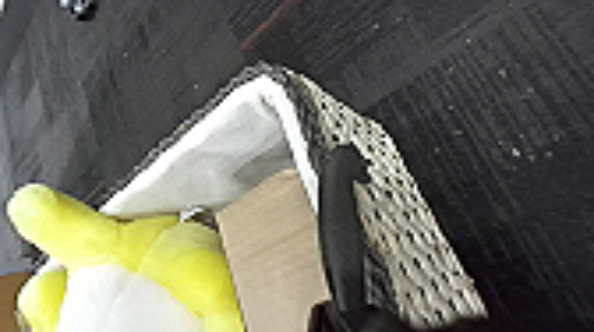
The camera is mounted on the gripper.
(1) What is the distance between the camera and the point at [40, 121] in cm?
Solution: Approximately 129.1 cm.
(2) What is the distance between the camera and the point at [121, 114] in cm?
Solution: Approximately 88.4 cm.
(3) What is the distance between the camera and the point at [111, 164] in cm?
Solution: Approximately 91.9 cm.
